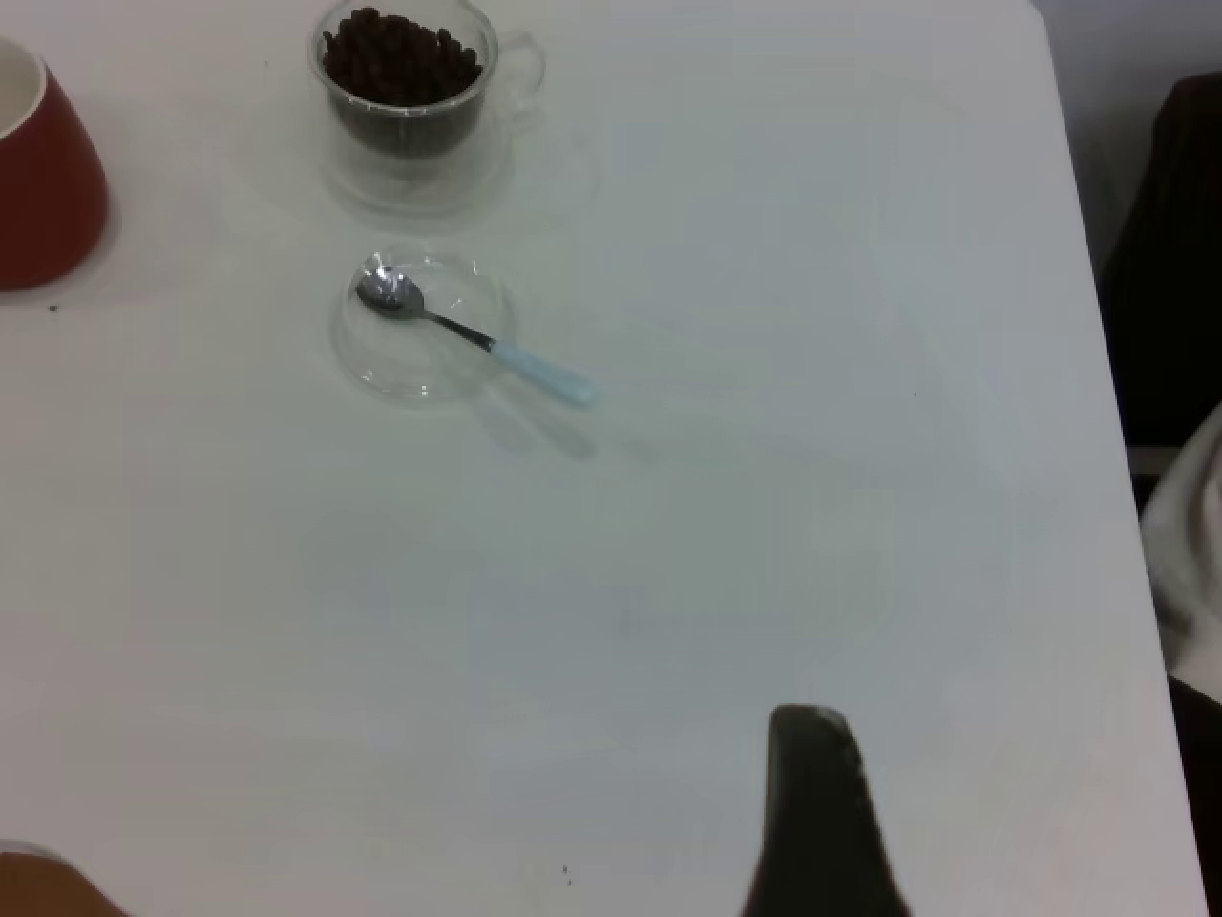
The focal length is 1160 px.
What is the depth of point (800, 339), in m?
0.580
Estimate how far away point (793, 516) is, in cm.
52.9
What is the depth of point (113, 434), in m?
0.516
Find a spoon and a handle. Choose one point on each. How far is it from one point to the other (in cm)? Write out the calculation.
Spoon: at (384, 287), depth ≈ 56.2 cm
Handle: at (562, 383), depth ≈ 55.0 cm
Offset in the image plane ≈ 9.8 cm
Depth offset = 56.2 − 55.0 = 1.2 cm
Straight-line distance = √(offset in the image plane² + depth offset²) = √(9.8² + 1.2²) = 9.9 cm
